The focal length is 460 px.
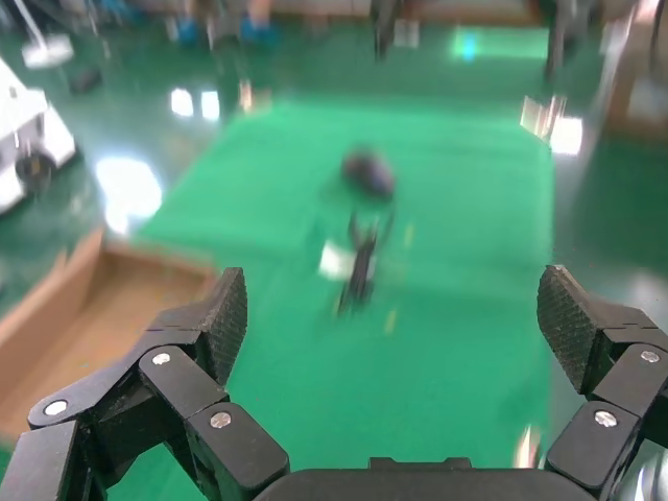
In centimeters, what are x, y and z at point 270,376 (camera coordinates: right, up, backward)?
(-6.7, -13.6, -49.6)

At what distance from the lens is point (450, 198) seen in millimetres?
641

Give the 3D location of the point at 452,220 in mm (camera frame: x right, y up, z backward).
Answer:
(163, 41, -615)

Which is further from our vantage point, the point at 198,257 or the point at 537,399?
the point at 198,257

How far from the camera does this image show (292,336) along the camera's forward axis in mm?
524

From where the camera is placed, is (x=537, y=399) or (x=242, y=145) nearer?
(x=537, y=399)

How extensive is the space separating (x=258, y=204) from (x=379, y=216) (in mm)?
181

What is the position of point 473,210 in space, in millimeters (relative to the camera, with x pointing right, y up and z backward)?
(195, 56, -622)

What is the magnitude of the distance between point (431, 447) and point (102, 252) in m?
0.48

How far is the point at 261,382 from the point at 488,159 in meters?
0.47

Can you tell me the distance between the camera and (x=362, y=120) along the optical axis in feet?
2.61

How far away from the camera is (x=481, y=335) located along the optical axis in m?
0.50

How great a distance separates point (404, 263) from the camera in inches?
22.64

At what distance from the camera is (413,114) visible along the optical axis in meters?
0.79

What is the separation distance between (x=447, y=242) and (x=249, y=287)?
0.26 metres

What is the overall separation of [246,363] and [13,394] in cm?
26.3

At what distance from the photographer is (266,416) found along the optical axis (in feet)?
1.54

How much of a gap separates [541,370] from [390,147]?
1.368ft

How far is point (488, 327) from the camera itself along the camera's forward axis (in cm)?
50.6

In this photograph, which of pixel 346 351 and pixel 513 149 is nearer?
pixel 346 351

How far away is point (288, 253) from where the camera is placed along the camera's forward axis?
607 millimetres
